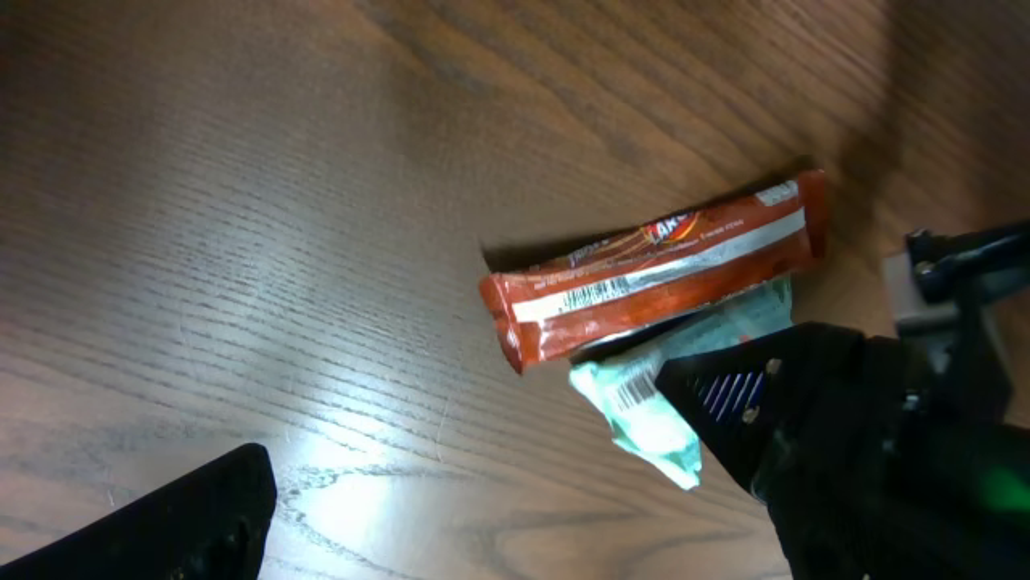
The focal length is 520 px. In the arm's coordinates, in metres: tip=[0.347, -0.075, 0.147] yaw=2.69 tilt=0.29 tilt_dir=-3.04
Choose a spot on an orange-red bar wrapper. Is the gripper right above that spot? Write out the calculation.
Orange-red bar wrapper: pixel (692, 258)
Going straight down, the gripper lands at: (432, 265)
Offset right in the image ≈ 0.119 m
Offset up in the image ≈ 0.003 m
Image right, in the arm's axes = (cos(yaw), sin(yaw)) = (cos(2.69), sin(2.69)) = (-0.900, 0.436)
Image up, in the arm's axes = (-sin(yaw), cos(yaw)) = (-0.436, -0.900)
Move = offset right · image right + offset up · image up = 0.119 · (-0.900, 0.436) + 0.003 · (-0.436, -0.900) = (-0.108, 0.049) m
New position = tip + move = (0.347, -0.075) + (-0.108, 0.049) = (0.239, -0.026) m
Length of the move = √((-0.108)² + 0.049²) = 0.119 m
Lined up (within 0.02 m)? 0.119 ≥ 0.02, so no
